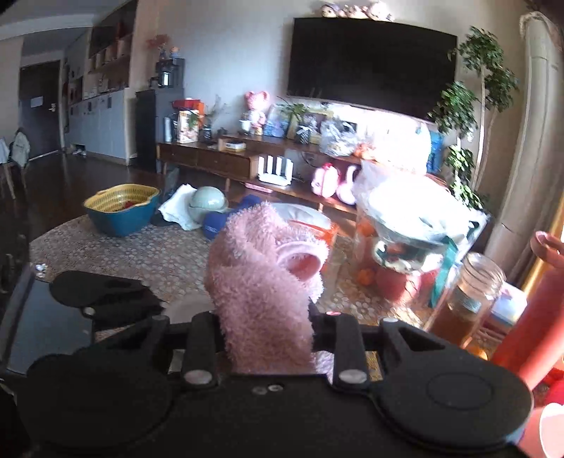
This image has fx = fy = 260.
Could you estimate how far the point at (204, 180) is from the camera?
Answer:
2.18 m
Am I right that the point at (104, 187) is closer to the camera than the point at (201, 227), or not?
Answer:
no
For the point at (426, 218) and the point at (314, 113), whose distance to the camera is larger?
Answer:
the point at (314, 113)
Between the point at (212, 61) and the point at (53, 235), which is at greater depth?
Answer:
the point at (212, 61)
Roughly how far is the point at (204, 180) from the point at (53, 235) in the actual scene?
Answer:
1.75 m
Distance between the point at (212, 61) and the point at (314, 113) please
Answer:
1.20 m
